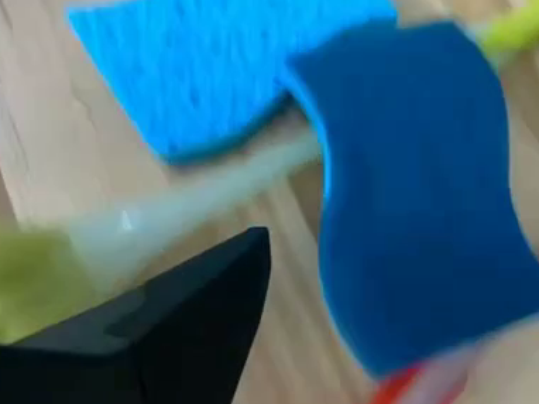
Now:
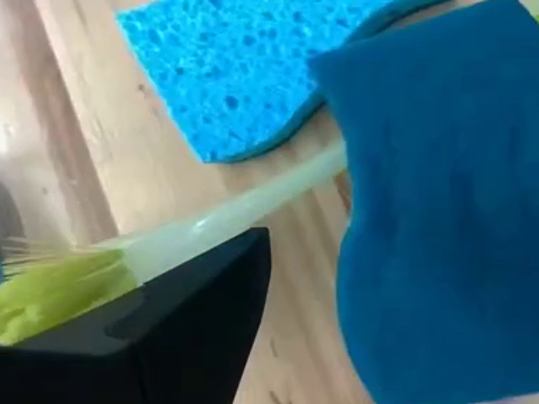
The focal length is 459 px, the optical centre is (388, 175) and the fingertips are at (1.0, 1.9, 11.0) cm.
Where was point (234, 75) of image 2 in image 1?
[199, 74]
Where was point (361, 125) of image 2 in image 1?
[335, 113]
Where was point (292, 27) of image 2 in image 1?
[258, 37]
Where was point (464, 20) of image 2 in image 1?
[416, 34]
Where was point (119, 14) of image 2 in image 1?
[71, 13]
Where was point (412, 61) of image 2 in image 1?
[378, 61]
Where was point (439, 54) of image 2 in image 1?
[400, 57]
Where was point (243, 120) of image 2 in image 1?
[205, 115]
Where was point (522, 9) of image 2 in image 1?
[460, 32]
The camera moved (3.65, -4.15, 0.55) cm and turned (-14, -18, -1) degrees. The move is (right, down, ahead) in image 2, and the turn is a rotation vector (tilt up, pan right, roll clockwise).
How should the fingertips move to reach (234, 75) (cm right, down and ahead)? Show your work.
In image 1: (199, 74)
Lens distortion: small
Without the rotation = (199, 74) rotated by (14, 18, 1) degrees = (347, -43)
Parallax in y = -43 - 75 = -118 px
Pixels from centre = -43 - 175 = -218 px
Depth = (focal length × move down - pixels from centre × move ahead) / parallax = (459 × (-4.15) - (-218) × 0.55) / (-118) = (-1904.85 - (-119.9)) / (-118) = -1784.95 / (-118) = 15.1 cm
Right of the camera = (x - centre x) × depth / focal length = (234 - 388) × 15.1 / 459 = -5.1 cm
Down from the camera = (y - centre y) × depth / focal length = (75 - 175) × 15.1 / 459 = -3.3 cm
Offset = (right, down, depth) - fingertips = (-5.1, -3.3, 15.1) - (1.0, 1.9, 11.0) = (-6.1, -5.2, 4.1) cm
Between the fingers? no
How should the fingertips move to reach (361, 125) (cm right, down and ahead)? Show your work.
In image 1: (335, 113)
Lens distortion: small
Without the rotation = (335, 113) rotated by (14, 18, 1) degrees = (485, -10)
Parallax in y = -10 - 125 = -135 px
Pixels from centre = -10 - 175 = -185 px
Depth = (focal length × move down - pixels from centre × move ahead) / parallax = (459 × (-4.15) - (-185) × 0.55) / (-135) = (-1904.85 - (-101.75)) / (-135) = -1803.1 / (-135) = 13.4 cm
Right of the camera = (x - centre x) × depth / focal length = (361 - 388) × 13.4 / 459 = -0.8 cm
Down from the camera = (y - centre y) × depth / focal length = (125 - 175) × 13.4 / 459 = -1.5 cm
Offset = (right, down, depth) - fingertips = (-0.8, -1.5, 13.4) - (1.0, 1.9, 11.0) = (-1.8, -3.4, 2.4) cm
Between the fingers? no
